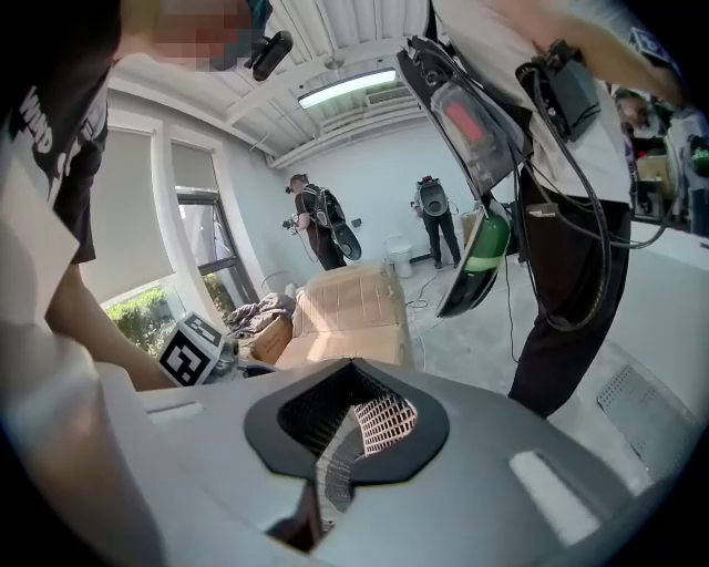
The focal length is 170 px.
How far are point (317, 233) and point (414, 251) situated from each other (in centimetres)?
196.9

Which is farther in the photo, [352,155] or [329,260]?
[352,155]

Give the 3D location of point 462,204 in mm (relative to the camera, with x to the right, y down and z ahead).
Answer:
(1938, -1347, 2574)

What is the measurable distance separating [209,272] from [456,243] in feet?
9.898

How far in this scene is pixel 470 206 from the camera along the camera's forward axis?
2.555 m

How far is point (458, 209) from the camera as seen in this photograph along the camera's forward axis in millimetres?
2626

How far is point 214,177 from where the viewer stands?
1.519m

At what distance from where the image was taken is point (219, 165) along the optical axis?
1.492 meters

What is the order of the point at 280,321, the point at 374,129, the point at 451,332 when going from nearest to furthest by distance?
the point at 280,321 < the point at 451,332 < the point at 374,129

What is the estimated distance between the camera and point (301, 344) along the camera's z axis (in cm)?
77.1

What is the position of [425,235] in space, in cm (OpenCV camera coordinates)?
(129.3, -79.7, 287.1)

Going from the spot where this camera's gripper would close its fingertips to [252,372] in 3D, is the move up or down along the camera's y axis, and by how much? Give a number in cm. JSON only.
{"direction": "down", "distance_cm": 8.4}

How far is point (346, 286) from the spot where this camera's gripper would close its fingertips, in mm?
801

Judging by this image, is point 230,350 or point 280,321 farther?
point 280,321

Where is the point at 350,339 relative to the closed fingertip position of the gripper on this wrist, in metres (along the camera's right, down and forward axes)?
(-0.012, 0.213, 0.602)

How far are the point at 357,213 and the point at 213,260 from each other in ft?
7.738

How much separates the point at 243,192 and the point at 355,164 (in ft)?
6.287

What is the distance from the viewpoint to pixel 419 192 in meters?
1.917

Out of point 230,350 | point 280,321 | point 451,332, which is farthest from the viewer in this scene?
point 451,332

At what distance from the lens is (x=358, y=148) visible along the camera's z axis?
8.344ft

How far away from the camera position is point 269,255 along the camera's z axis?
2078 mm

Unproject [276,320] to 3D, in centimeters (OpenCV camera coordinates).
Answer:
(-47.6, 25.3, 94.3)

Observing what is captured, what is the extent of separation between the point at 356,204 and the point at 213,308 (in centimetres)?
263.8

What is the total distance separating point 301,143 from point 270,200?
1416 millimetres

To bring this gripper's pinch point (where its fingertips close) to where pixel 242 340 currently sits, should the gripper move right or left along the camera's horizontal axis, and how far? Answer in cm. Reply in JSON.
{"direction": "left", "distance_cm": 64.5}

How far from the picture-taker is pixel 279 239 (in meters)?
2.388

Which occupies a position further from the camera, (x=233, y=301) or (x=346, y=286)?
(x=233, y=301)
